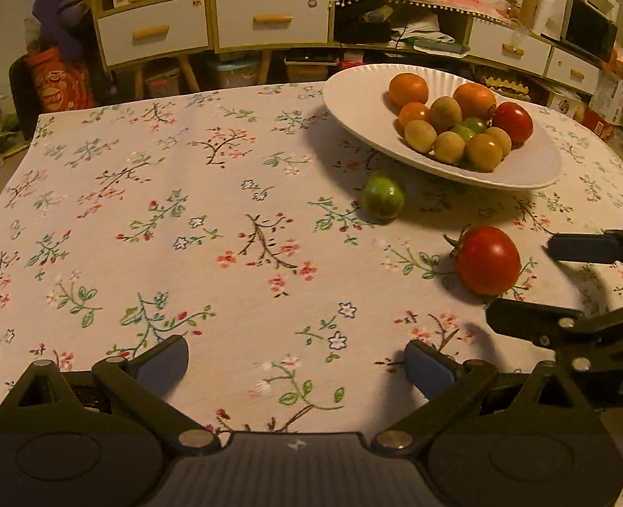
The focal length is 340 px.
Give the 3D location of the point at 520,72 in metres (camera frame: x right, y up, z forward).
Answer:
(0.956, 0.820, 1.147)

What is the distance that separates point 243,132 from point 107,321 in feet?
0.62

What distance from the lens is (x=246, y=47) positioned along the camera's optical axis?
93.9cm

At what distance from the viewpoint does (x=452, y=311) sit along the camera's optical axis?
16.8cm

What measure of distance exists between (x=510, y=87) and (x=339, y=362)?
156.3 centimetres

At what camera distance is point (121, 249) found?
0.18 metres

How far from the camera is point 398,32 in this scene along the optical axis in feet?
3.22

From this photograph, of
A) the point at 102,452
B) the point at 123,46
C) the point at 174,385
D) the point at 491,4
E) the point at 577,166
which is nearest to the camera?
the point at 102,452

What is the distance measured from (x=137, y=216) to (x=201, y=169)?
0.06 m

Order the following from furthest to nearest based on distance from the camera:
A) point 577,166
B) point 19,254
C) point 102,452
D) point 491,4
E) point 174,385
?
point 491,4 → point 577,166 → point 19,254 → point 174,385 → point 102,452

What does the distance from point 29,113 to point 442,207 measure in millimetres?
1400

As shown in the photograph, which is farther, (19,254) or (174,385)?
(19,254)

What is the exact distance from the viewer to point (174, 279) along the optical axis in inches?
6.75

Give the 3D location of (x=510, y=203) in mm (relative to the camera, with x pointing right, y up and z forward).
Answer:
(153, 39, 225)

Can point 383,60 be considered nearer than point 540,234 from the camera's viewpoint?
No

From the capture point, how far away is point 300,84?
1.107 ft

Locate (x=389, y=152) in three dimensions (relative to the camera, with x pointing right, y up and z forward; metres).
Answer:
(0.046, 0.060, 0.191)

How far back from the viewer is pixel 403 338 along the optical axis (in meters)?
0.16

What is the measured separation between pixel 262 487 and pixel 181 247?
163mm

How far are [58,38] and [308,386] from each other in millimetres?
1309

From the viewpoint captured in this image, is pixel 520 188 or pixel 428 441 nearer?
pixel 428 441

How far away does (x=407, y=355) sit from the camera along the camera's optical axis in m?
0.14

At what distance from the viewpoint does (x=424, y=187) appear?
23.3cm
